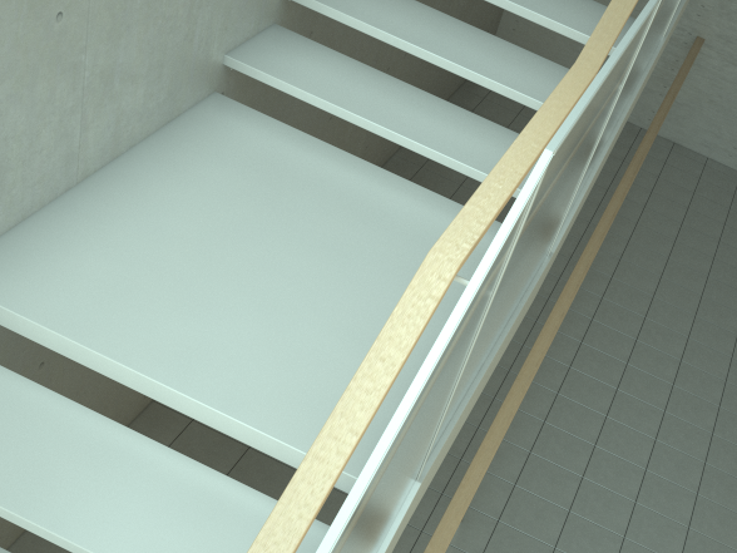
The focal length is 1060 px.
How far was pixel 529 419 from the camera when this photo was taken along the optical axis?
616 centimetres

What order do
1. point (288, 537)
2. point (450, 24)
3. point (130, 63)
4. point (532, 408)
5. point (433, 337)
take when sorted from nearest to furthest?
point (288, 537)
point (433, 337)
point (130, 63)
point (450, 24)
point (532, 408)

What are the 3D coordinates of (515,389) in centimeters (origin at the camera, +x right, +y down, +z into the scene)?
(67, 50, 487)

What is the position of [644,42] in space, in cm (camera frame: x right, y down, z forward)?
(96, -78, 402)

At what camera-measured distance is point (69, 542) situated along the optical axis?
2751mm

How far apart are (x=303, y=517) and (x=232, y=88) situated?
124 inches

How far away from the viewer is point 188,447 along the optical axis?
5232 millimetres

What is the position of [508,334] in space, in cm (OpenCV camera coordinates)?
(49, 20, 377)

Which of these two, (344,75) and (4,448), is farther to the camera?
(344,75)

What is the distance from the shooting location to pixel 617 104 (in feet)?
13.6

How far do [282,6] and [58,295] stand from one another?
2.21 metres

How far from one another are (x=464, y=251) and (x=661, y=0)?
1.56 m

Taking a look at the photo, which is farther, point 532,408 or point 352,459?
point 532,408

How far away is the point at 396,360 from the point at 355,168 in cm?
228

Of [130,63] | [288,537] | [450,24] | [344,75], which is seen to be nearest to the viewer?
[288,537]

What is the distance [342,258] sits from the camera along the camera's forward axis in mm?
3972

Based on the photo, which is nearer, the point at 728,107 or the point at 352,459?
the point at 352,459

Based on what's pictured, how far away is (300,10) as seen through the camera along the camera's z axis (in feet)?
17.6

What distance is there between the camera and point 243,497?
10.0 ft

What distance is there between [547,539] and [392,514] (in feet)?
9.31

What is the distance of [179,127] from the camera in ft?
14.5

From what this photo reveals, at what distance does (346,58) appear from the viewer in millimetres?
5031

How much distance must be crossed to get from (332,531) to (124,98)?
8.47 feet
